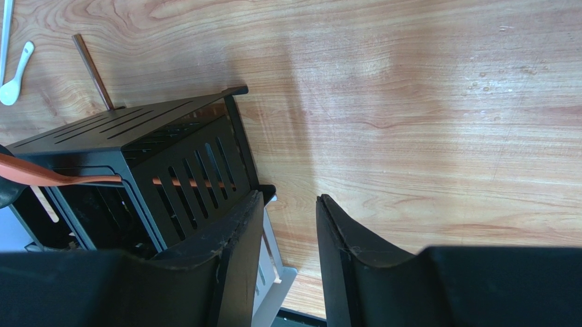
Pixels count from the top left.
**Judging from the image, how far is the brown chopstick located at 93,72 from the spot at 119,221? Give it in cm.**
18.7

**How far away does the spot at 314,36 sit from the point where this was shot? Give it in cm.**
21.8

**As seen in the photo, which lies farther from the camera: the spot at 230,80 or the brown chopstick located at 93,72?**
brown chopstick located at 93,72

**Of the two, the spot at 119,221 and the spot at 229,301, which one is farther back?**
spot at 119,221

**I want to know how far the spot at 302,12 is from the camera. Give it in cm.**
21.3

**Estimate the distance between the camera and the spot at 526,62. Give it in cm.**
17.6

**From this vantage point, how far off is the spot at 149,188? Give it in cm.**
17.5

